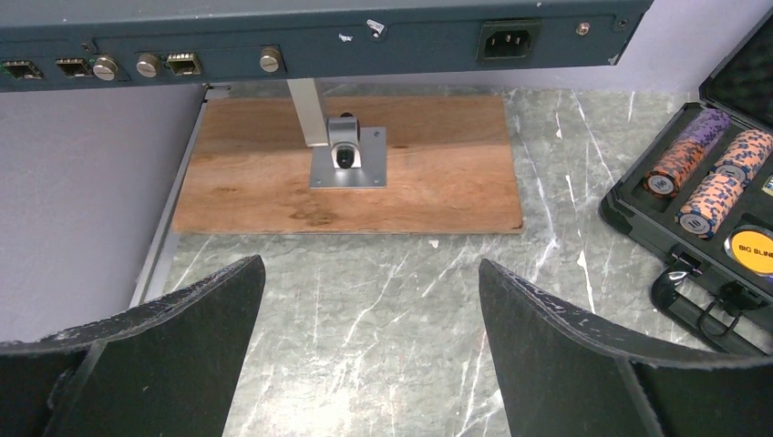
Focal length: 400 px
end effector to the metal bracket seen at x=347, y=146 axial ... 11 inches
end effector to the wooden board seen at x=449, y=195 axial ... 10 inches
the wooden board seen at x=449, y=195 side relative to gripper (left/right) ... right
